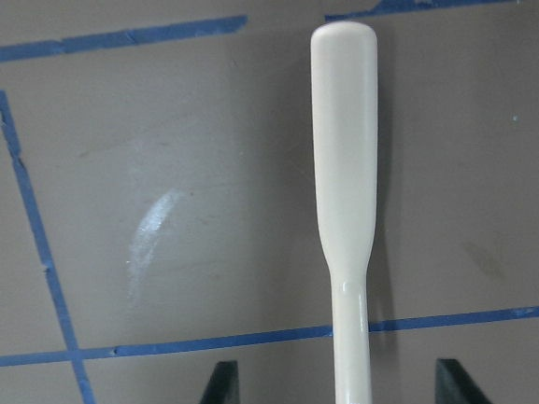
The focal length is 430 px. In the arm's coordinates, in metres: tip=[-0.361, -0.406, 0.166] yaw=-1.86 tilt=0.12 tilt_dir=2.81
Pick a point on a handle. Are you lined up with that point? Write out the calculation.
Handle: pixel (343, 46)
Going straight down, the gripper lands at: (320, 245)
Gap right in the picture ~ 0.013 m
Gap up in the picture ~ 0.136 m
Picture right, in the arm's axes = (cos(yaw), sin(yaw)) = (cos(-1.86), sin(-1.86)) = (-0.285, -0.958)
Picture up, in the arm's axes = (-sin(yaw), cos(yaw)) = (0.958, -0.285)
Move = gap right * picture right + gap up * picture up = 0.013 * (-0.285, -0.958) + 0.136 * (0.958, -0.285) = (0.127, -0.051) m
Target = tip + move = (-0.361, -0.406) + (0.127, -0.051) = (-0.234, -0.457) m
Length of the move = sqrt(0.127**2 + (-0.051)**2) = 0.137 m
Lined up (within 0.02 m)? 0.137 >= 0.02, so no
